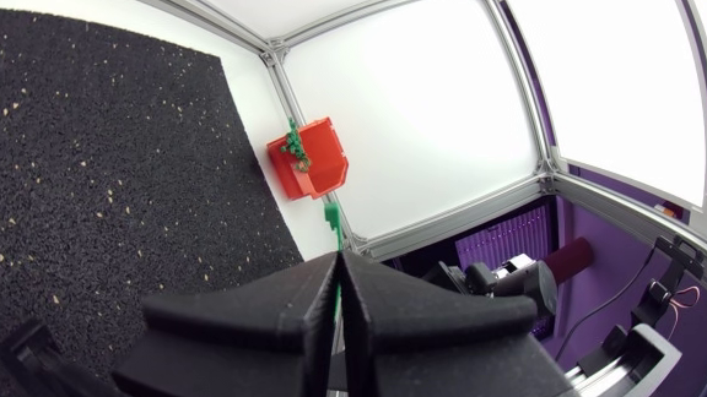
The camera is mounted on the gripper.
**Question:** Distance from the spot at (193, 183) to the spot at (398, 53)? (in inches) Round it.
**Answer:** 28 inches

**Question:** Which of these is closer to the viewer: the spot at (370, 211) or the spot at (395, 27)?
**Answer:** the spot at (395, 27)

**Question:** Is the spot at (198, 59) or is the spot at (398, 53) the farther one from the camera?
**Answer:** the spot at (398, 53)

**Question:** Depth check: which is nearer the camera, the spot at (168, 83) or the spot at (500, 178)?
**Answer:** the spot at (168, 83)

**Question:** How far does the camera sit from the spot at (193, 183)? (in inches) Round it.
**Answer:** 11 inches

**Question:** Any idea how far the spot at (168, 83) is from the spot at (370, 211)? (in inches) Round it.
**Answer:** 28 inches

